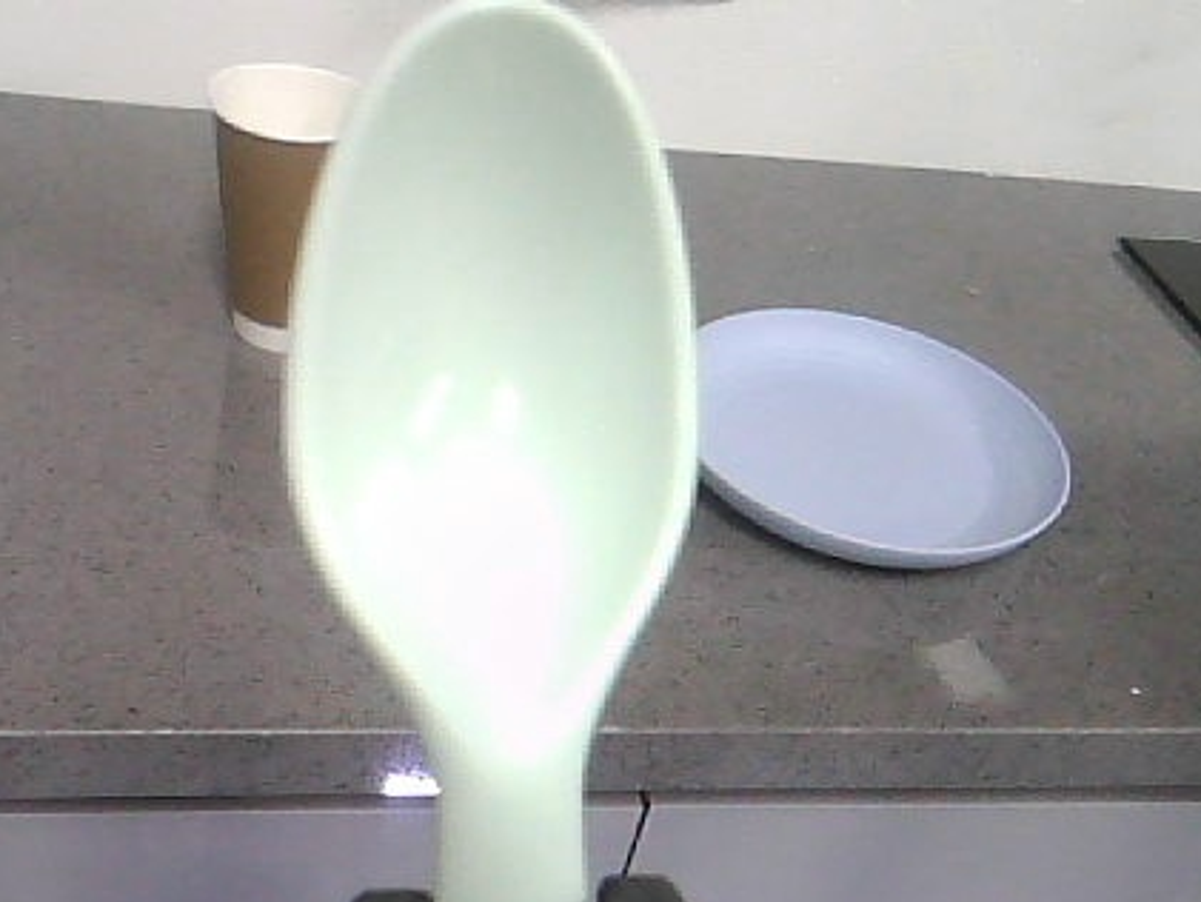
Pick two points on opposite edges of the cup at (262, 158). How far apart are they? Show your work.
Physical size ~ 12.1 cm
Opposite edges: (228, 289), (287, 63)
Size in the image = sqrt((287 - 228)**2 + (289 - 63)**2) = 234 px
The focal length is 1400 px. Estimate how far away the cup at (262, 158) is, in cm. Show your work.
Depth = focal length * physical size / size in the image = 1400 * 12.1 / 234 = 72.4 cm
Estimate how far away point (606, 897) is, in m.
0.113
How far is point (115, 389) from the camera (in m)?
0.735
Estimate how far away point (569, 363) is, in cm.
14.1
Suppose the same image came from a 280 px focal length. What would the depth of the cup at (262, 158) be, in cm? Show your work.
Depth = focal length * physical size / size in the image = 280 * 12.1 / 234 = 14.5 cm
